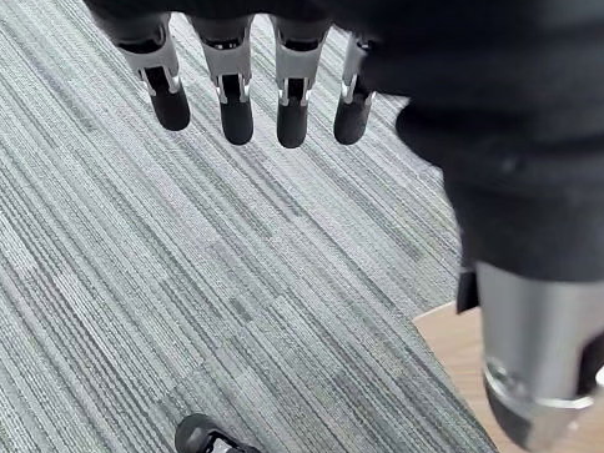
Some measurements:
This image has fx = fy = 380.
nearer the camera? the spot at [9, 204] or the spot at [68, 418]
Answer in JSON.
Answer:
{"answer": "spot at [68, 418]"}
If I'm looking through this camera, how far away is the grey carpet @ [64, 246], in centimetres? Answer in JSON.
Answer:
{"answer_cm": 57.8}
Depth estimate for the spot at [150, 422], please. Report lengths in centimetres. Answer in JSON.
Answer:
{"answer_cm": 51.7}
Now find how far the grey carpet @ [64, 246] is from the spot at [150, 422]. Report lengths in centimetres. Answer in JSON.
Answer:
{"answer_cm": 29.2}
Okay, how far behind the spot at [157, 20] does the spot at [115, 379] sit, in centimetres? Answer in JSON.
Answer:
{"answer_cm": 44.5}
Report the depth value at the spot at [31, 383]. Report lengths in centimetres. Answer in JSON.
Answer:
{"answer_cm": 49.8}
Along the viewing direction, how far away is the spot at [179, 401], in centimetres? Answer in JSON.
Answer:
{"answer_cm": 53.6}
